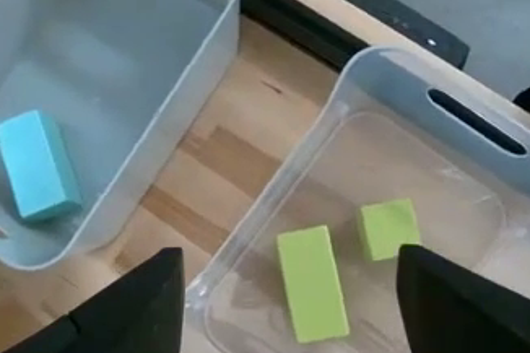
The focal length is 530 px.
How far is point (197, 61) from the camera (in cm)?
26.9
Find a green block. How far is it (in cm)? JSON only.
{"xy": [314, 300], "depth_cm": 28.8}
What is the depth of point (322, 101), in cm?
33.9
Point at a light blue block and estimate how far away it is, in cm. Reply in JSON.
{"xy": [33, 150], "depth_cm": 31.5}
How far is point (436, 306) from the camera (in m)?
0.09
